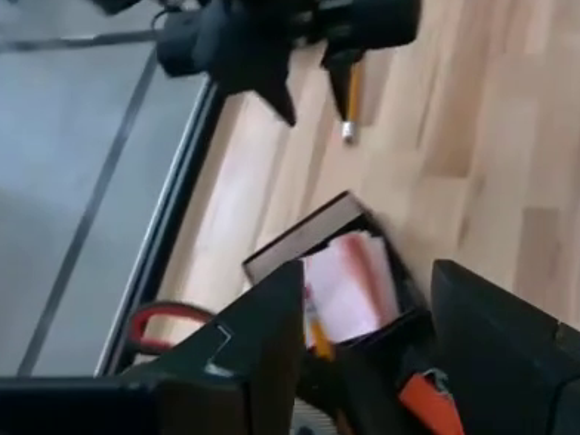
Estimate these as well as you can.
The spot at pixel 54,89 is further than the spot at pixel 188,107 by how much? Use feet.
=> 1.8 feet
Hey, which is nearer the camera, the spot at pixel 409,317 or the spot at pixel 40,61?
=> the spot at pixel 409,317
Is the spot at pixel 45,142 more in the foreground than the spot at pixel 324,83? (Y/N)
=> N
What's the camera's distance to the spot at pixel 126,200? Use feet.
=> 6.4 feet
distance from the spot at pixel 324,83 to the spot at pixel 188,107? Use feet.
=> 5.2 feet
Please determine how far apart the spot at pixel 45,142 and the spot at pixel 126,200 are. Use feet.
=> 2.4 feet
